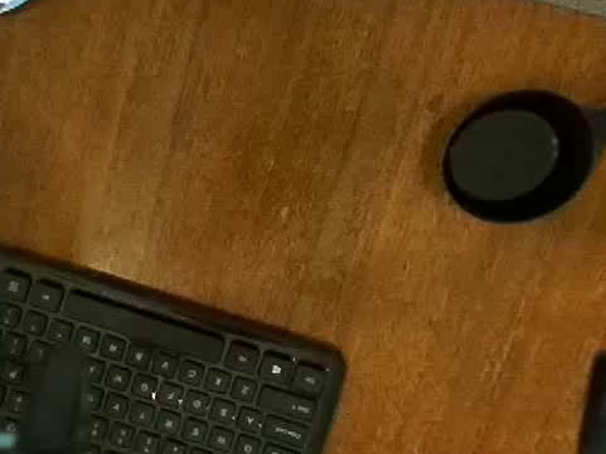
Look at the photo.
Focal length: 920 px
* **the surface at [313, 317] → the keyboard at [5, 337] length:** 21.3 cm
* **the surface at [229, 60] depth:** 62.1 cm
* **the keyboard at [5, 337] distance to camera:** 61.5 cm
* **distance from camera to the surface at [398, 160]:** 63.3 cm
